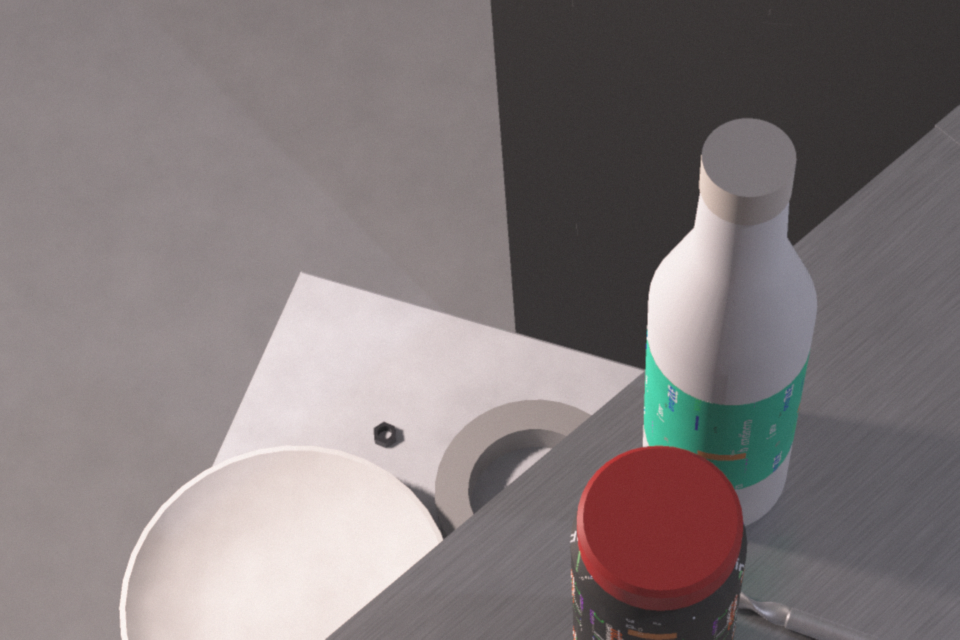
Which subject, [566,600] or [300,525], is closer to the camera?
[566,600]

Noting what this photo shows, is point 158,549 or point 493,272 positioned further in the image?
point 493,272

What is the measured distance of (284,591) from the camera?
3.864ft

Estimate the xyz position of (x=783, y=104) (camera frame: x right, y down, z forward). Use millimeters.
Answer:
(233, -165, 1584)

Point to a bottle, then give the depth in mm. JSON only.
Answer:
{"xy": [733, 319], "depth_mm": 709}

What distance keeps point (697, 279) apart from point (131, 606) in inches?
21.29

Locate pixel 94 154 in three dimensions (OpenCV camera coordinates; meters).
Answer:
(-0.436, -0.187, 2.340)

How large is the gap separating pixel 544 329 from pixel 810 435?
1.177 meters

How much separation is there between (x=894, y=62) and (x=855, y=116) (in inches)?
3.14

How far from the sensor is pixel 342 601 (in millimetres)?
1173

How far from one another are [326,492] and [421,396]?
90 mm

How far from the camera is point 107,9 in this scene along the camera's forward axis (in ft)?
8.005

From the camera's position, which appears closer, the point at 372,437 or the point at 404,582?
the point at 404,582

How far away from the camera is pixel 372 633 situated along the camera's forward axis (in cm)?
83.2

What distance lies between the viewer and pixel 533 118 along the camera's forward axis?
5.645 feet

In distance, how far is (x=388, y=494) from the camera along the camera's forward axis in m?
1.173

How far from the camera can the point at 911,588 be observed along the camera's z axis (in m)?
0.830

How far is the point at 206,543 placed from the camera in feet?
3.881
